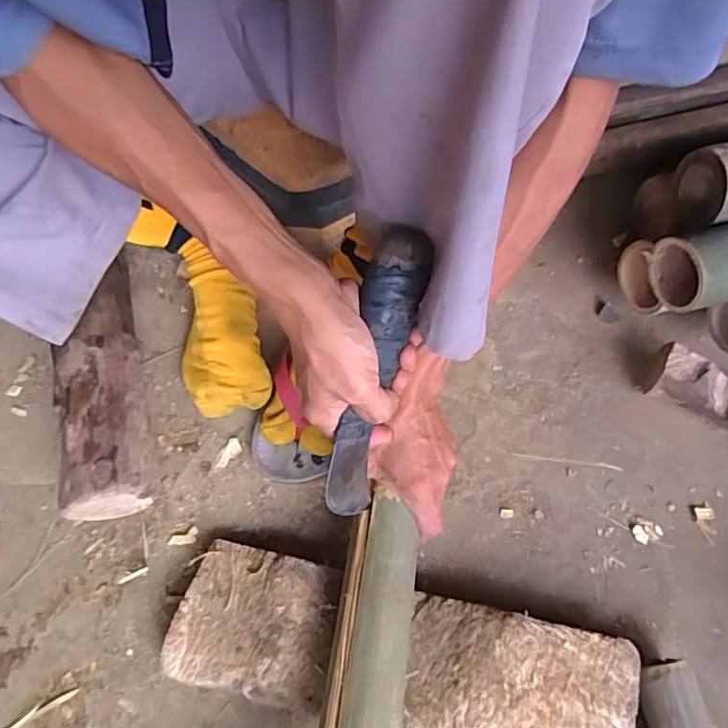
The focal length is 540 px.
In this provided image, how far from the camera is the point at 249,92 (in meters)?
0.45

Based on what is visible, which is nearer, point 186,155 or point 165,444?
point 186,155

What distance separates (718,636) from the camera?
17.18 inches

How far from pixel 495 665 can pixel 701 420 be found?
0.997 ft

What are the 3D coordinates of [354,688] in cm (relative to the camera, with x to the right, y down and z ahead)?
(-0.6, 21.3, 35.4)

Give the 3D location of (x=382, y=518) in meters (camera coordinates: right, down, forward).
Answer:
(0.015, 0.119, 0.414)

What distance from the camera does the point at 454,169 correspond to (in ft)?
0.76

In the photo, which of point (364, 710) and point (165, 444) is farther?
point (165, 444)

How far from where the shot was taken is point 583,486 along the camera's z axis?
1.608 ft

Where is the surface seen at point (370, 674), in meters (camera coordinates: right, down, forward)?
(0.005, 0.206, 0.357)

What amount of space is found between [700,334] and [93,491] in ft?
1.89

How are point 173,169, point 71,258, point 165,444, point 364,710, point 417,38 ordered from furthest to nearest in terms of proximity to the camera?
1. point 165,444
2. point 71,258
3. point 364,710
4. point 173,169
5. point 417,38

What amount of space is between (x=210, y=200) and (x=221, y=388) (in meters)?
0.21

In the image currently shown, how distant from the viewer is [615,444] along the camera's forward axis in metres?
0.50

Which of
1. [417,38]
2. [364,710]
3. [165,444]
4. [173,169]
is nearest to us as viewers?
[417,38]

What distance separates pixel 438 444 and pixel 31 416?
379mm

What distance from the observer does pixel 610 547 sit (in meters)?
0.47

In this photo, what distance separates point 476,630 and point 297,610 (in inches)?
5.41

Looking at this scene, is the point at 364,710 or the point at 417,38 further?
the point at 364,710

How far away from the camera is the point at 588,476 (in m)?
0.49

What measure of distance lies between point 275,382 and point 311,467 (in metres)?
0.08

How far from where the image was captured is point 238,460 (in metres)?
0.49

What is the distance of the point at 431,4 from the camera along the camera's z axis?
0.613ft
